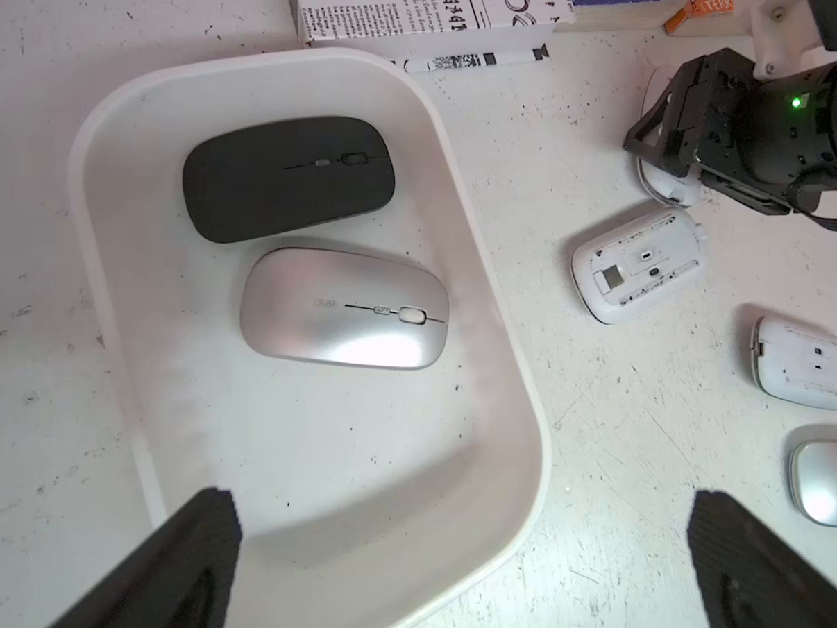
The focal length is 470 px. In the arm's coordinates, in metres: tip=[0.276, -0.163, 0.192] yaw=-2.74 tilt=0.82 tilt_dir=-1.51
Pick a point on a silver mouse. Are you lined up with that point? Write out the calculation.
Silver mouse: at (330, 307)
Where the gripper would land if it went straight down: (368, 447)
Offset right in the picture ≈ -0.028 m
Offset up in the picture ≈ 0.067 m
Picture right, in the arm's axes = (cos(yaw), sin(yaw)) = (cos(-2.74), sin(-2.74)) = (-0.920, -0.391)
Picture up, in the arm's axes = (-sin(yaw), cos(yaw)) = (0.391, -0.920)
Move = offset right × picture right + offset up × picture up = -0.028 × (-0.920, -0.391) + 0.067 × (0.391, -0.920) = (0.052, -0.051) m
Goal = tip + move = (0.276, -0.163) + (0.052, -0.051) = (0.328, -0.214) m
Distance to move = √(0.052² + (-0.051)²) = 0.073 m
Lined up (within 0.02 m)? 0.073 ≥ 0.02, so no
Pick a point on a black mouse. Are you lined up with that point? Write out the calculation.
Black mouse: at (279, 177)
Where the gripper would land if it went straight down: (368, 447)
Offset right in the picture ≈ -0.060 m
Offset up in the picture ≈ 0.133 m
Picture right, in the arm's axes = (cos(yaw), sin(yaw)) = (cos(-2.74), sin(-2.74)) = (-0.920, -0.391)
Picture up, in the arm's axes = (-sin(yaw), cos(yaw)) = (0.391, -0.920)
Move = offset right × picture right + offset up × picture up = -0.060 × (-0.920, -0.391) + 0.133 × (0.391, -0.920) = (0.107, -0.099) m
Goal = tip + move = (0.276, -0.163) + (0.107, -0.099) = (0.383, -0.262) m
Distance to move = √(0.107² + (-0.099)²) = 0.146 m
Lined up (within 0.02 m)? 0.146 ≥ 0.02, so no
